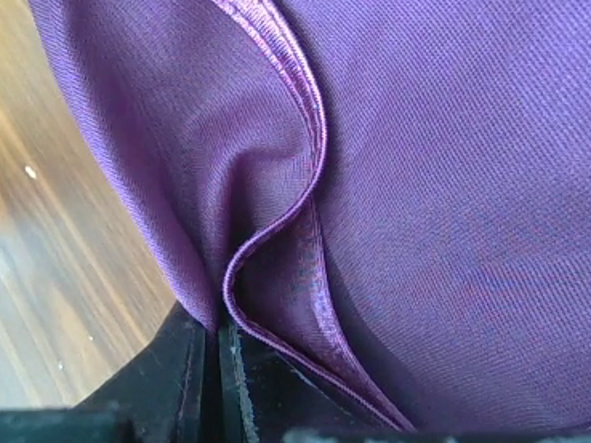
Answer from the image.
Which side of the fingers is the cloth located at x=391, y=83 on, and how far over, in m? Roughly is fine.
Estimate: 0.03 metres right.

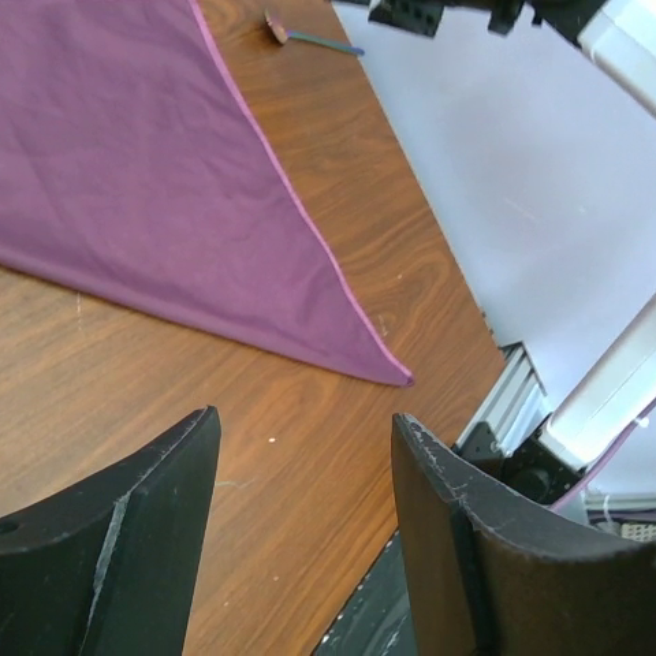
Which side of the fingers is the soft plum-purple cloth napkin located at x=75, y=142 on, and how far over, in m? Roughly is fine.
Estimate: 0.19 metres left.

